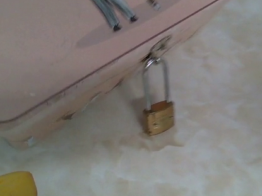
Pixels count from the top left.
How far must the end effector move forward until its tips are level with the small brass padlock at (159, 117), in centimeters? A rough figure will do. Roughly 12 cm ahead of the tips.
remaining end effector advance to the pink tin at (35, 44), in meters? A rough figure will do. Around 0.07 m to go.
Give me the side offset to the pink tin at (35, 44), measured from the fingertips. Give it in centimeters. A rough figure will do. Probably 7 cm to the left.
